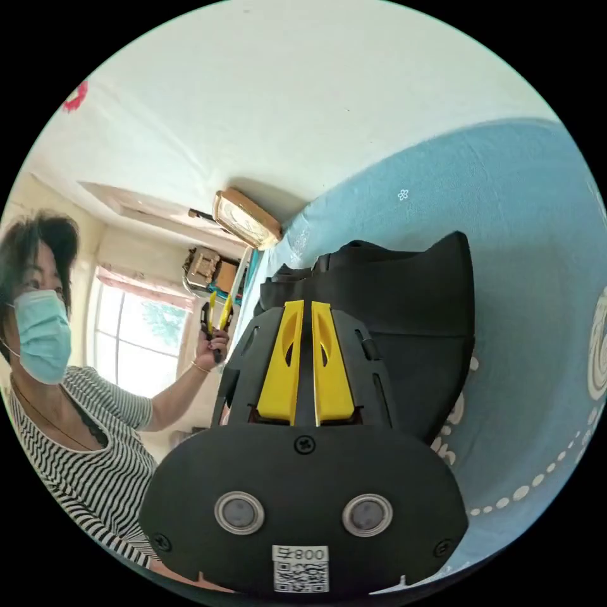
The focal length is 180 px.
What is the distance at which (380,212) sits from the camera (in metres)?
0.25

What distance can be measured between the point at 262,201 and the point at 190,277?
5.570 ft

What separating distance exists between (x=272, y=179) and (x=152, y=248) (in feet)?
9.38

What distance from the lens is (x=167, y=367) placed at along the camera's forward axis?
2.55m

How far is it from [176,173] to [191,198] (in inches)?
9.38

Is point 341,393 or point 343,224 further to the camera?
point 343,224

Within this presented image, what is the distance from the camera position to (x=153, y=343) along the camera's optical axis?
2415 millimetres

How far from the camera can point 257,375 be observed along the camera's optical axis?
0.07 meters

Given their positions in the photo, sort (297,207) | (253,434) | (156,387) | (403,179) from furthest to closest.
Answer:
1. (156,387)
2. (297,207)
3. (403,179)
4. (253,434)

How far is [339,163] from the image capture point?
0.34 meters

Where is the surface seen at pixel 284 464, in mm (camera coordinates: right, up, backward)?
(-6, -45, -39)

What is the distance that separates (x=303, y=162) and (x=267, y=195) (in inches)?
9.73

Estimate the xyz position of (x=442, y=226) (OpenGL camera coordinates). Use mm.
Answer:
(163, 97, -160)

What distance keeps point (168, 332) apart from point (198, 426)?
196.6 cm

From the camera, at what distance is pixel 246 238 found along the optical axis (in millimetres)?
877

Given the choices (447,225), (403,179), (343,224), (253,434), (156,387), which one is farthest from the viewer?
(156,387)

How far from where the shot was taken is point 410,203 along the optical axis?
0.668 ft

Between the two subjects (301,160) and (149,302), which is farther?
(149,302)

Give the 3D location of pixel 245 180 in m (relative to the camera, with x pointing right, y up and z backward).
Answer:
(-0.212, 0.442, -0.502)

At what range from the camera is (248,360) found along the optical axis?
76 mm

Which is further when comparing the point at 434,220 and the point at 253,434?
the point at 434,220

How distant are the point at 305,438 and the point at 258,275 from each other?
874mm

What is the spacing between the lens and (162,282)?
2220 mm
